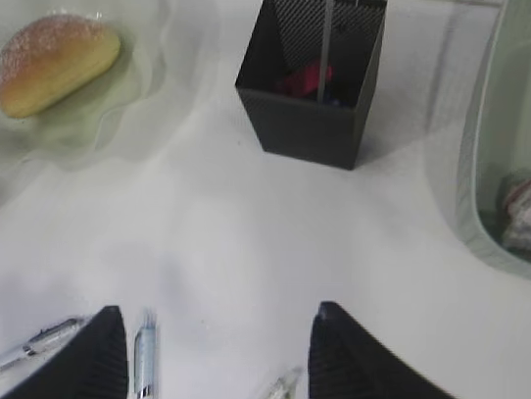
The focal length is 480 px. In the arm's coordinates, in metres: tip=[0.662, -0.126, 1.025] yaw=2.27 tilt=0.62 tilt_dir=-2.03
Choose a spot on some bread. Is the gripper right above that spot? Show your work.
Bread: at (62, 51)
Going straight down, the gripper lands at: (298, 293)
Offset right in the image ≈ -0.178 m
Offset up in the image ≈ 0.191 m
Image right, in the arm's axes = (cos(yaw), sin(yaw)) = (cos(2.27), sin(2.27)) = (-0.644, 0.765)
Image up, in the arm's axes = (-sin(yaw), cos(yaw)) = (-0.765, -0.644)
Move = offset right × image right + offset up × image up = -0.178 × (-0.644, 0.765) + 0.191 × (-0.765, -0.644) = (-0.031, -0.259) m
New position = tip + move = (0.662, -0.126) + (-0.031, -0.259) = (0.631, -0.385) m
Distance to move = √((-0.031)² + (-0.259)²) = 0.261 m
Lined up (within 0.02 m)? 0.261 ≥ 0.02, so no
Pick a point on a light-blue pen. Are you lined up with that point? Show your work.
Light-blue pen: at (146, 335)
Going straight down, the gripper lands at: (298, 293)
Offset right in the image ≈ -0.113 m
Offset up in the image ≈ -0.032 m
Image right, in the arm's axes = (cos(yaw), sin(yaw)) = (cos(2.27), sin(2.27)) = (-0.644, 0.765)
Image up, in the arm's axes = (-sin(yaw), cos(yaw)) = (-0.765, -0.644)
Move = offset right × image right + offset up × image up = -0.113 × (-0.644, 0.765) + (-0.032) × (-0.765, -0.644) = (0.097, -0.066) m
New position = tip + move = (0.662, -0.126) + (0.097, -0.066) = (0.759, -0.192) m
Distance to move = √(0.097² + (-0.066)²) = 0.117 m
Lined up (within 0.02 m)? 0.117 ≥ 0.02, so no
